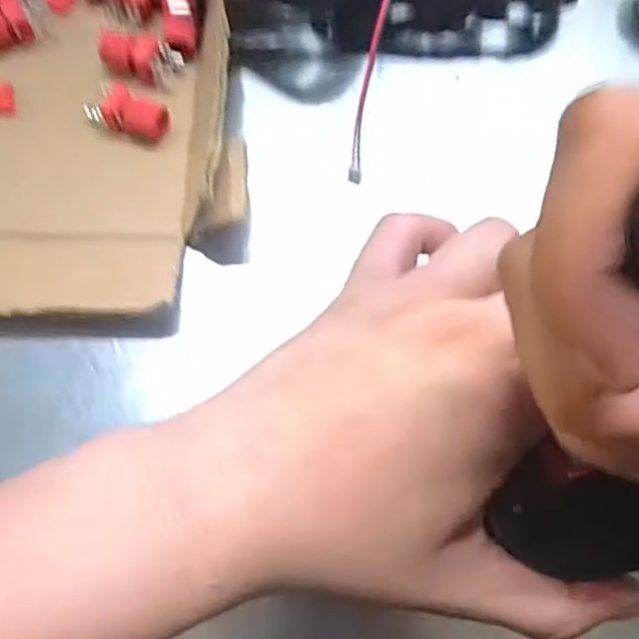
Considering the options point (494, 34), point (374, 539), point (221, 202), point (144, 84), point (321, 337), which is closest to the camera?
point (374, 539)

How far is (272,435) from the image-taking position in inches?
6.96

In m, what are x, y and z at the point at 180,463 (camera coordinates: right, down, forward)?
(-0.039, 0.040, 0.177)

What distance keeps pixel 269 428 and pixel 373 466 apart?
31 millimetres

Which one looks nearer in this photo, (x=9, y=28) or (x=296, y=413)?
(x=296, y=413)

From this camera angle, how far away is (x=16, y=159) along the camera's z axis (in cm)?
28.9

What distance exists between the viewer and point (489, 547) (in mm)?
180

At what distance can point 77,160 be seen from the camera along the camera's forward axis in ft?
0.987

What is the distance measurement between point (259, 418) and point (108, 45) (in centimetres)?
17.8

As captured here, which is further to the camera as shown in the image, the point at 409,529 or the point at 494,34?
the point at 494,34

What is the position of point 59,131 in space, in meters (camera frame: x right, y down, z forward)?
(-0.121, -0.088, 0.298)

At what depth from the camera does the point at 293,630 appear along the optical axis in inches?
11.47

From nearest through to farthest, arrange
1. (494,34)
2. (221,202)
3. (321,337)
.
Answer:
(321,337)
(221,202)
(494,34)

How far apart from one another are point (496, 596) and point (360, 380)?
0.071 metres

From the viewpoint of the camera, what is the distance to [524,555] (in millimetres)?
191

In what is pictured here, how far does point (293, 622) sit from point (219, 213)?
0.190 m

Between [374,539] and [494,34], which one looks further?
[494,34]

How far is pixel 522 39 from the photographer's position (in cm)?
29.8

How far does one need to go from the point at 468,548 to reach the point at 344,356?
2.53 inches

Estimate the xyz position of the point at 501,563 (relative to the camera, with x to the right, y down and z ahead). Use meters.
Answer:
(0.051, 0.068, 0.179)

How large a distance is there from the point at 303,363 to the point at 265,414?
0.020m

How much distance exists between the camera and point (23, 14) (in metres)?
0.273

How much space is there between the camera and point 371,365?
0.602 feet
